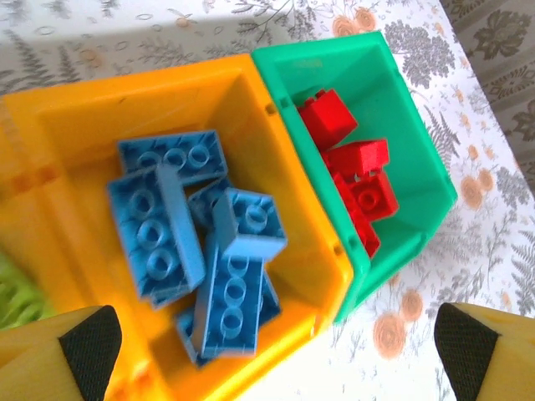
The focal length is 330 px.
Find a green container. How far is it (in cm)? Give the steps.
Location: (355, 66)
Edge pixels: (327, 39), (399, 268)
Apparent size = sqrt((399 - 327)^2 + (268 - 39)^2) = 240 px
Actual size ≈ 18.0 cm
Depth = focal length * actual size / apparent size = 330 * 18.0 / 240 = 24.8 cm
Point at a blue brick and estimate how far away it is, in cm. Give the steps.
Location: (194, 154)
Edge pixels: (122, 166), (223, 155)
Apparent size = sqrt((223 - 122)^2 + (166 - 155)^2) = 102 px
Actual size ≈ 6.2 cm
Depth = focal length * actual size / apparent size = 330 * 6.2 / 102 = 20.1 cm
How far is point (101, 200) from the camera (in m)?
0.199
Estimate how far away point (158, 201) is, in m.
0.166
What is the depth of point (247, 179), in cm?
21.0
